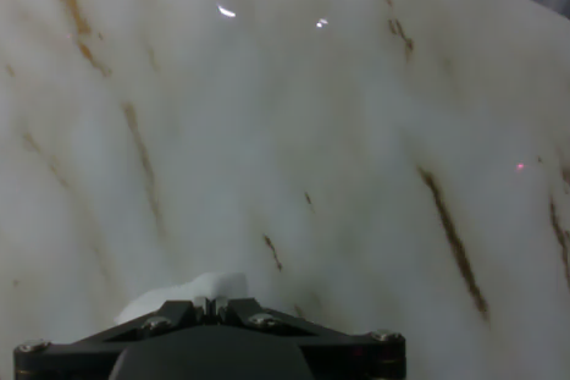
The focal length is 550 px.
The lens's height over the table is 321 millimetres.
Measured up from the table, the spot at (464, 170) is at 0 millimetres.
